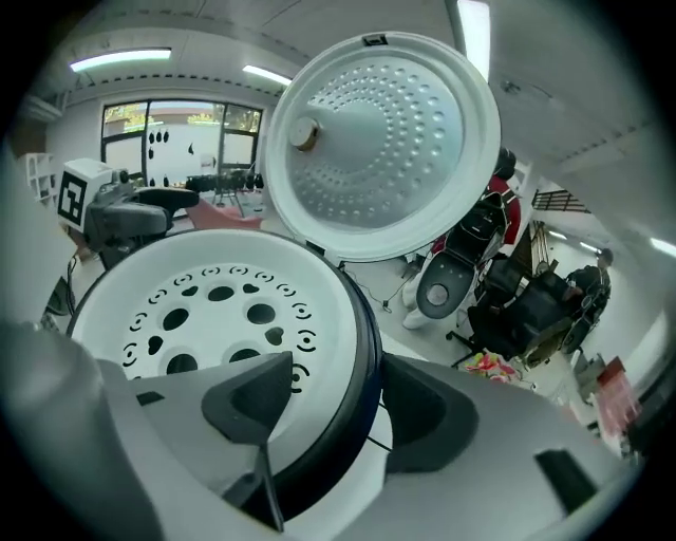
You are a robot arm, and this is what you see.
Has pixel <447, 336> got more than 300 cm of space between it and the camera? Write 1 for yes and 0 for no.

0

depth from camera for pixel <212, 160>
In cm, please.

Roughly 259.7 cm.

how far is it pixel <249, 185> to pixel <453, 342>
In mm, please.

Roughly 4192 mm.

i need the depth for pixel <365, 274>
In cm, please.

Roughly 225.7 cm.

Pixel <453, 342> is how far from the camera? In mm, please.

Roughly 1475 mm.

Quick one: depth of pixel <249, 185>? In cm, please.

Roughly 271.3 cm.

